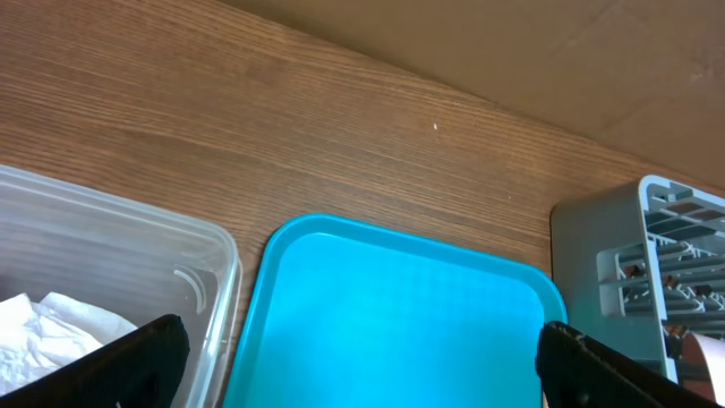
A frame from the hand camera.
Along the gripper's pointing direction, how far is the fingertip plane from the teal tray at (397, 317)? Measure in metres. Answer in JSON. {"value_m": 0.183}
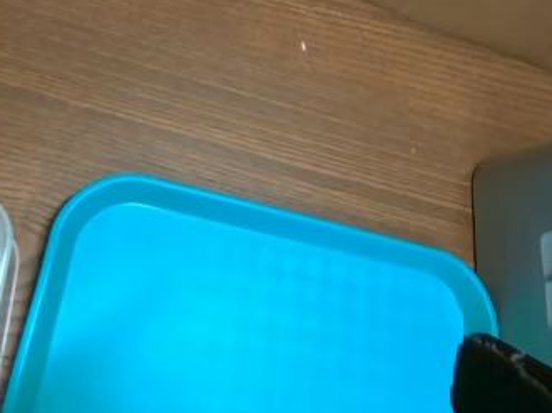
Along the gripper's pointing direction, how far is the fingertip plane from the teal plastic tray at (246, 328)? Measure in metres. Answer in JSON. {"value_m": 0.183}
